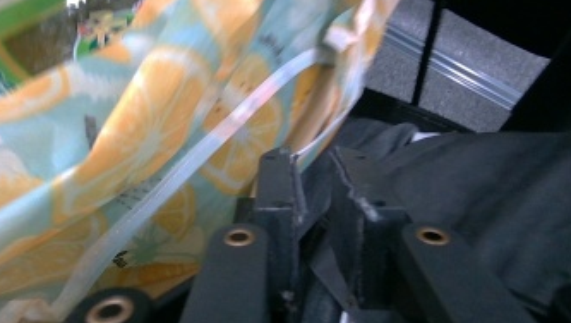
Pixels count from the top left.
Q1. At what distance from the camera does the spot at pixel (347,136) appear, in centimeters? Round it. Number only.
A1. 27

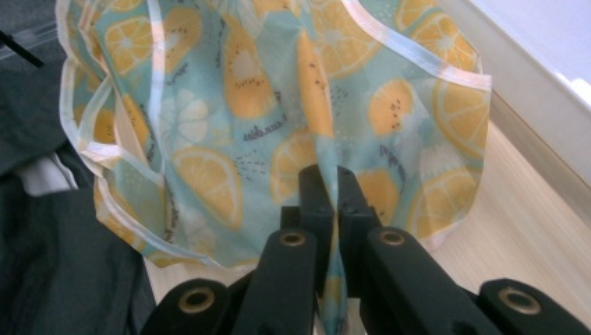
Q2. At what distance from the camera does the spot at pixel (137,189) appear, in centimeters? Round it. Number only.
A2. 14

